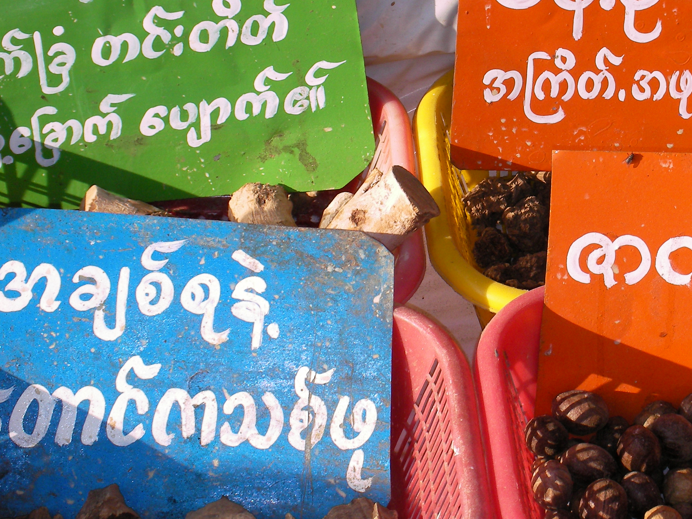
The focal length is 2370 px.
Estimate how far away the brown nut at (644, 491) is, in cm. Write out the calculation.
Edges: (627, 473), (648, 509)
Real size: about 2.2 cm
Apparent size = sqrt((648 - 627)^2 + (509 - 473)^2) = 42 px
Depth = focal length * real size / apparent size = 2370 * 2.2 / 42 = 124.1 cm
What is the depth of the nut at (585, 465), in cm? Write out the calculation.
Edges: (560, 462), (616, 462)
Real size: about 2.9 cm
Apparent size = 616 - 560 = 56 px
Depth = focal length * real size / apparent size = 2370 * 2.9 / 56 = 122.7 cm
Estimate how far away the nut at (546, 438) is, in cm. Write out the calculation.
Edges: (525, 436), (568, 436)
Real size: about 2.3 cm
Apparent size = 568 - 525 = 43 px
Depth = focal length * real size / apparent size = 2370 * 2.3 / 43 = 126.8 cm
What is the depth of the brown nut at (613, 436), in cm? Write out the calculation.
Edges: (620, 415), (603, 448)
Real size: about 1.9 cm
Apparent size = sqrt((620 - 603)^2 + (448 - 415)^2) = 37 px
Depth = focal length * real size / apparent size = 2370 * 1.9 / 37 = 121.7 cm
